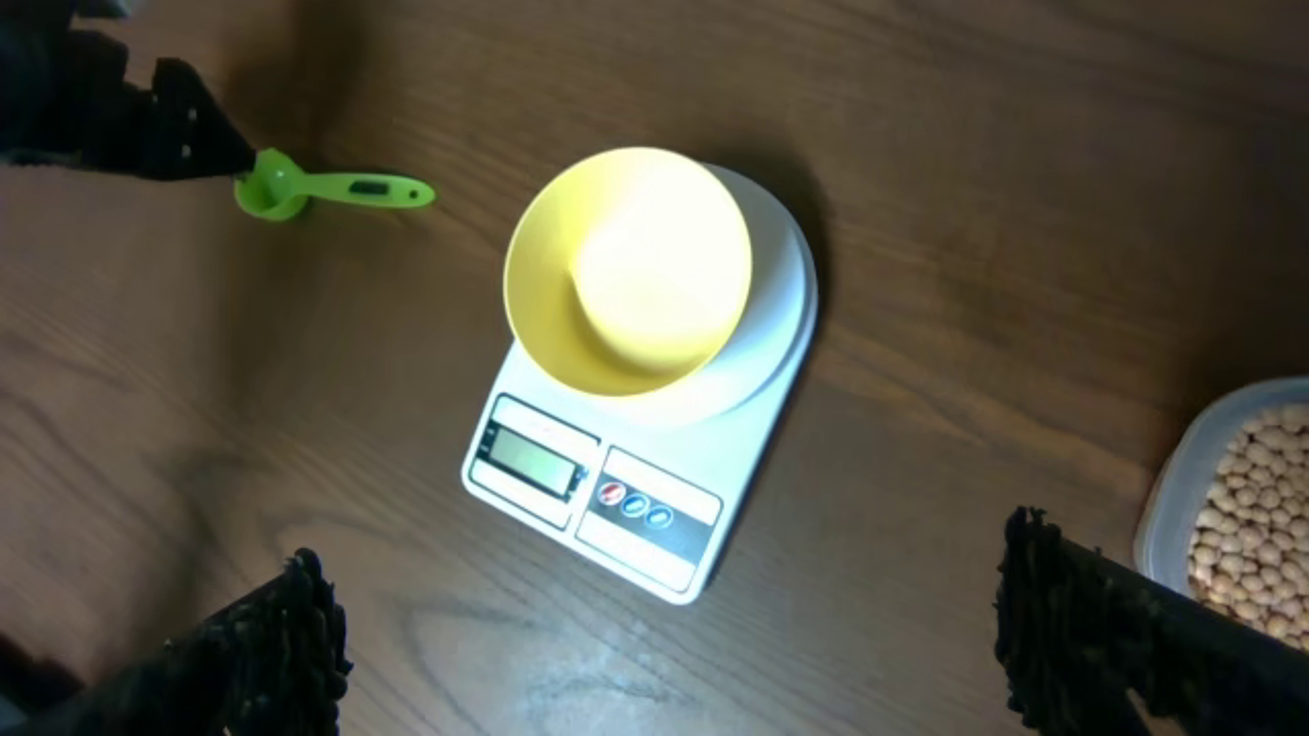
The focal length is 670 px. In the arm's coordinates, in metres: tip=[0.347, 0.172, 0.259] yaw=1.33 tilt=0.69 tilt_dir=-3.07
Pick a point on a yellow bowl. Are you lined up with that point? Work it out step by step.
Yellow bowl: at (628, 246)
Where the gripper would land if it went straight down: (777, 540)
Offset right in the picture ≈ -0.068 m
Offset up in the picture ≈ 0.150 m
Picture right, in the arm's axes = (cos(yaw), sin(yaw)) = (cos(1.33), sin(1.33)) = (0.238, 0.971)
Picture up, in the arm's axes = (-sin(yaw), cos(yaw)) = (-0.971, 0.238)
Move = offset right × picture right + offset up × picture up = -0.068 × (0.238, 0.971) + 0.150 × (-0.971, 0.238) = (-0.162, -0.030) m
New position = tip + move = (0.347, 0.172) + (-0.162, -0.030) = (0.185, 0.142) m
Length of the move = √((-0.162)² + (-0.030)²) = 0.165 m
Lined up (within 0.02 m)? 0.165 ≥ 0.02, so no
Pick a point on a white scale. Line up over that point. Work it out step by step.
White scale: at (620, 473)
Where the gripper would land if it went straight down: (777, 540)
Offset right in the picture ≈ -0.079 m
Offset up in the picture ≈ 0.034 m
Picture right, in the arm's axes = (cos(yaw), sin(yaw)) = (cos(1.33), sin(1.33)) = (0.238, 0.971)
Picture up, in the arm's axes = (-sin(yaw), cos(yaw)) = (-0.971, 0.238)
Move = offset right × picture right + offset up × picture up = -0.079 × (0.238, 0.971) + 0.034 × (-0.971, 0.238) = (-0.052, -0.069) m
New position = tip + move = (0.347, 0.172) + (-0.052, -0.069) = (0.295, 0.103) m
Length of the move = √((-0.052)² + (-0.069)²) = 0.086 m
Lined up already (within 0.02 m)? 0.086 ≥ 0.02, so no
